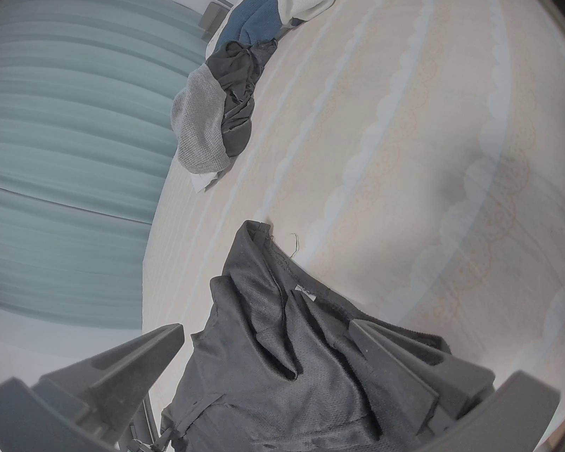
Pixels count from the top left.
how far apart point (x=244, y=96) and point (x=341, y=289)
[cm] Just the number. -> 33.6
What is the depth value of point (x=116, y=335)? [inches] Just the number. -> 57.1
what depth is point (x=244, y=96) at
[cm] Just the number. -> 28.2
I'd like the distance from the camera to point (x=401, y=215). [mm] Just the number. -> 100
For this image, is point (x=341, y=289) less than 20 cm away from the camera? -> yes
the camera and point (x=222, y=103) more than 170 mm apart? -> yes
